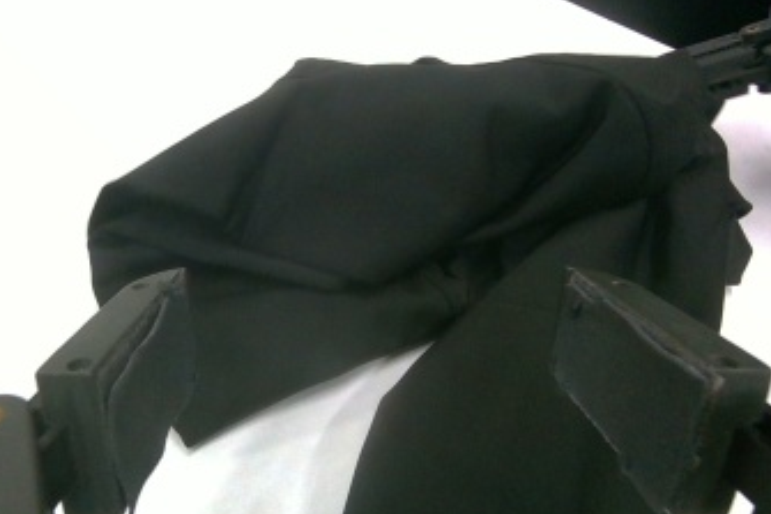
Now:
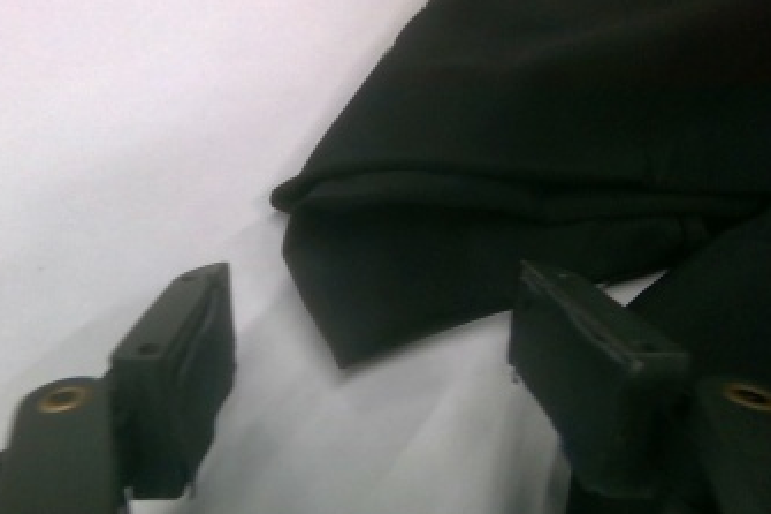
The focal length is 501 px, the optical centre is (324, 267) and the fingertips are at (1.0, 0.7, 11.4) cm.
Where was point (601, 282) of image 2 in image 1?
[383, 356]
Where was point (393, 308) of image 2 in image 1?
[232, 379]
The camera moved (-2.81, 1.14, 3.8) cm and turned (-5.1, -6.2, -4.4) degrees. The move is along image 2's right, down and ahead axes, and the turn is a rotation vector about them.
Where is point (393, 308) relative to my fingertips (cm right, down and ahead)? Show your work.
In image 1: (232, 379)
Lens distortion: small
With the camera's turn undone = (232, 379) rotated by (5.1, 6.2, 4.4) degrees = (282, 327)
Shift in x = 282 - 393 = -111 px
Pixels from centre = 282 - 324 = -42 px
Depth = (focal length * move right - pixels from centre * move ahead) / shift = (501 * (-2.81) - (-42) * 3.8) / (-111) = (-1407.81 - (-159.6)) / (-111) = -1248.21 / (-111) = 11.2 cm
Right of the camera = (x - centre x) * depth / focal length = (393 - 324) * 11.2 / 501 = 1.5 cm
Down from the camera = (y - centre y) * depth / focal length = (308 - 267) * 11.2 / 501 = 0.9 cm
From the fingertips = (right, down, depth) - fingertips = (1.5, 0.9, 11.2) - (1.0, 0.7, 11.4) = (0.5, 0.2, -0.2) cm
If I closed now, would that point be between the fingertips? yes
